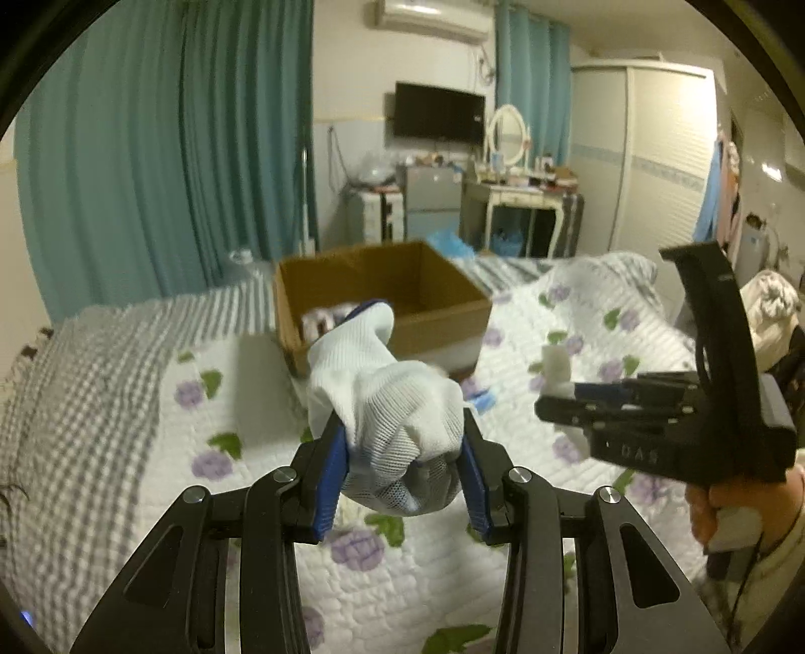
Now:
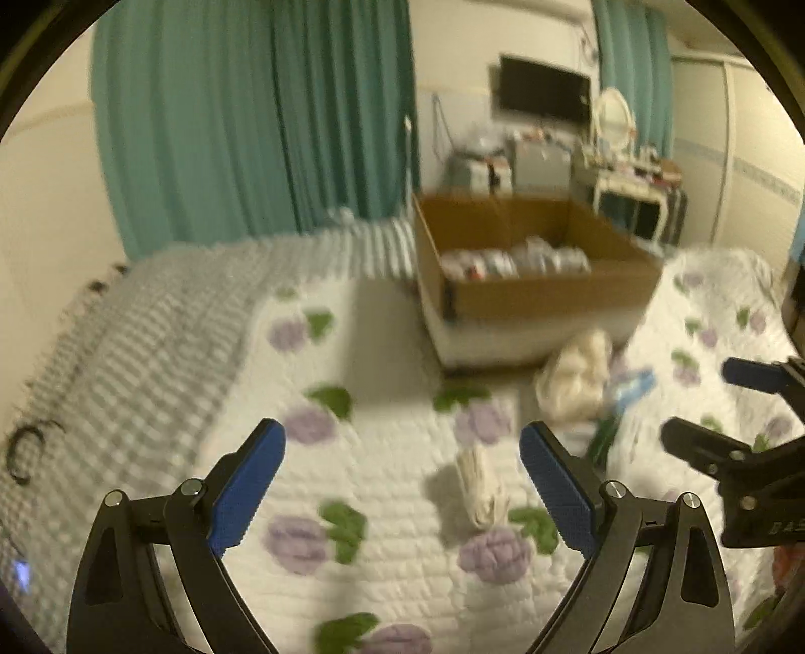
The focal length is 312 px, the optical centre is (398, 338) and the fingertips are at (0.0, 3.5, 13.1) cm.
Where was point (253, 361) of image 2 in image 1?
[165, 418]
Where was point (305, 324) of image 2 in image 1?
[200, 382]
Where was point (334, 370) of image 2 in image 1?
[226, 419]
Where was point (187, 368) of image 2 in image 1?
[116, 427]
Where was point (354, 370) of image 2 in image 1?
[241, 417]
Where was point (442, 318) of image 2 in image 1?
[289, 378]
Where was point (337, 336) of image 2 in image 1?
[226, 391]
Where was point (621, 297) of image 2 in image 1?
[454, 333]
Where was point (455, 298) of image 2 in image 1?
[294, 361]
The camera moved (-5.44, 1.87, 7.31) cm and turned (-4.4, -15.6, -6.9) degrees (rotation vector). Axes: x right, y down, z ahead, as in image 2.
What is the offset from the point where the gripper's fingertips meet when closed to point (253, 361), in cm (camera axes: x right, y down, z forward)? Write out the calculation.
Match in image 1: (165, 418)
Lens distortion: too large to triangulate
Depth ≈ 28.7 cm
Right of the camera ≈ -14.5 cm
Down from the camera ≈ 2.3 cm
From the fingertips = (right, down, depth) - fingertips = (-14.5, 2.3, 28.7) - (0.0, 3.5, 13.1) = (-14.5, -1.2, 15.6) cm
Would the fingertips close on that exact spot? no
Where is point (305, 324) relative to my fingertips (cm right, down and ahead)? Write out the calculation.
Match in image 1: (200, 382)
Lens distortion: too large to triangulate
Depth ≈ 31.4 cm
Right of the camera ≈ -9.7 cm
Down from the camera ≈ -1.4 cm
From the fingertips = (right, down, depth) - fingertips = (-9.7, -1.4, 31.4) - (0.0, 3.5, 13.1) = (-9.7, -4.9, 18.3) cm
Would the fingertips close on that exact spot? no
